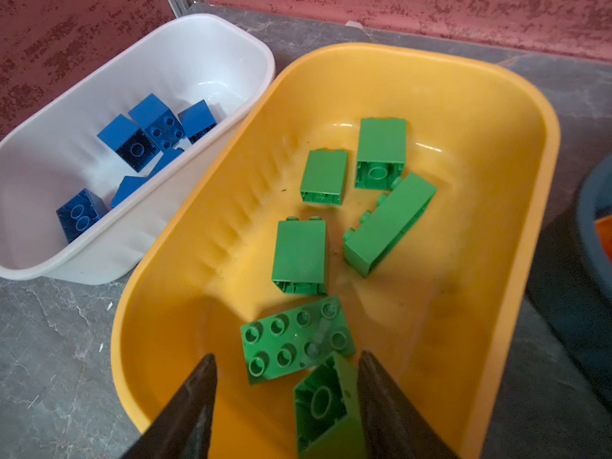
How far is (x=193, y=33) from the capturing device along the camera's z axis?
246mm

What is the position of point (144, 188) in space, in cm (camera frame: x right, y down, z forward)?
(-10.4, -2.5, 15.6)

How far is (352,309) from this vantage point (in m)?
0.17

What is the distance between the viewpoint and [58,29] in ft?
0.99

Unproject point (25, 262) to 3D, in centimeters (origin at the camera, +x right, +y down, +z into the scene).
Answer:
(-20.3, 2.2, 16.9)

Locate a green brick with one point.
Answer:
(326, 406)

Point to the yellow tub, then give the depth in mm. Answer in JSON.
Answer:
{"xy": [477, 119], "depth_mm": 175}

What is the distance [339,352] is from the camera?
0.486 feet

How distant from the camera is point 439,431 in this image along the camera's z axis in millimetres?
111

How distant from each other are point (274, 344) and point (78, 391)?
15.6 cm

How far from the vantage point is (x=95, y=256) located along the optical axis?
6.40 inches

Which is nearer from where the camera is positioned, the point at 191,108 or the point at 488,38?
the point at 191,108

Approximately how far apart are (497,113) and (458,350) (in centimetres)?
13.1

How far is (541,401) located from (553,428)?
0.01m

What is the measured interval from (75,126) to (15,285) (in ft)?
0.50

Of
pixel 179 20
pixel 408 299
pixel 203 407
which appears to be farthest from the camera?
pixel 179 20

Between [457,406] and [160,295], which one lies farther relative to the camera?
[160,295]

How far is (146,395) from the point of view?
117 millimetres

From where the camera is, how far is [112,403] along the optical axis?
171 millimetres
